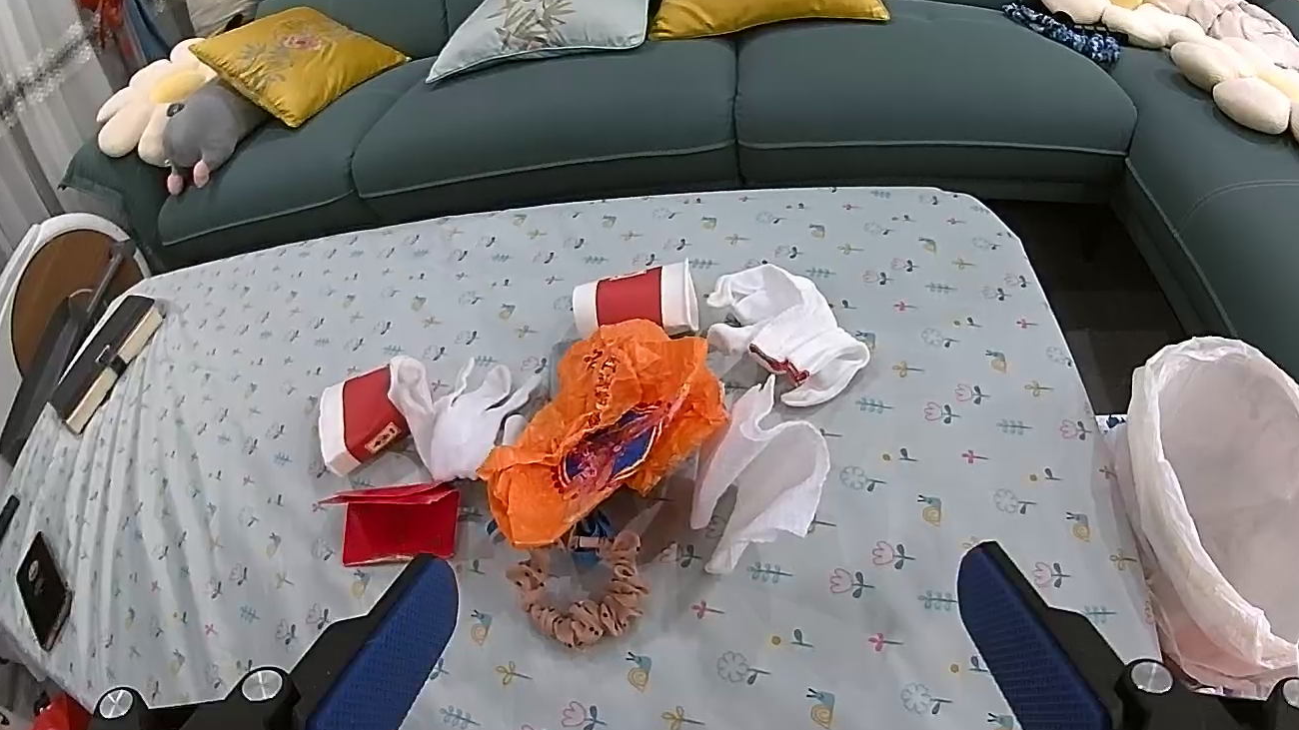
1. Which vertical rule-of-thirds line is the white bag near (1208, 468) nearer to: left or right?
Right
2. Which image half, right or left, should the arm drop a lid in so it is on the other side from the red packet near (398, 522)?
Right
